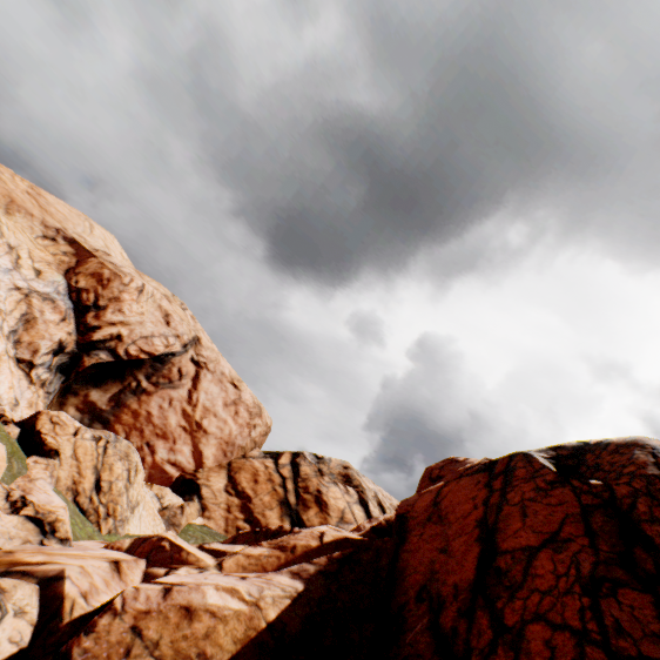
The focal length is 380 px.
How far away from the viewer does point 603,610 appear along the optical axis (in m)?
9.09

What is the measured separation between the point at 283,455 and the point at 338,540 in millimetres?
26065

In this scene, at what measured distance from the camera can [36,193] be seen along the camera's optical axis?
39677 mm

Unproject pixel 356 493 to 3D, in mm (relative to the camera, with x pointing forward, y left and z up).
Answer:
(41963, -2879, -18730)

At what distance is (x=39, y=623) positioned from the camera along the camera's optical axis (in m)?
10.5

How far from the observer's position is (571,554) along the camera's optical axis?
10.5 metres

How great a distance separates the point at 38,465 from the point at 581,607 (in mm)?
24993

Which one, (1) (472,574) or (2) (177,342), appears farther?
(2) (177,342)

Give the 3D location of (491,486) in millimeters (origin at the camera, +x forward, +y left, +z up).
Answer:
(14986, -6378, -6297)

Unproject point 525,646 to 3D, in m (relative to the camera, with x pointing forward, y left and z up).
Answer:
(9.27, -4.86, -7.95)

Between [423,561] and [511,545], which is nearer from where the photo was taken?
[511,545]

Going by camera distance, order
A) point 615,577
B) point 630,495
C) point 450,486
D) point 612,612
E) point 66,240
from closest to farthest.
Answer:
point 612,612
point 615,577
point 630,495
point 450,486
point 66,240

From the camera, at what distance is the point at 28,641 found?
9.94 meters

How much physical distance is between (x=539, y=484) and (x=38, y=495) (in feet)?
71.5

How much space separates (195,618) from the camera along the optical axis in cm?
1000

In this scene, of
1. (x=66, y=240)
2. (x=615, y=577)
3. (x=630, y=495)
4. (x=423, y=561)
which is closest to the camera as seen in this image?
(x=615, y=577)

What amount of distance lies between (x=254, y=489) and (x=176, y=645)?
29.6 meters

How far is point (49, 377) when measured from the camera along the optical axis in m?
29.8

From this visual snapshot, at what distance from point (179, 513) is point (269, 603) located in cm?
2236

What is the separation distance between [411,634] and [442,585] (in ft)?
5.97

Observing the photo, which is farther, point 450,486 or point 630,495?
point 450,486

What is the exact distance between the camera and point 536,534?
38.4ft

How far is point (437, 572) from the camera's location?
1322 centimetres
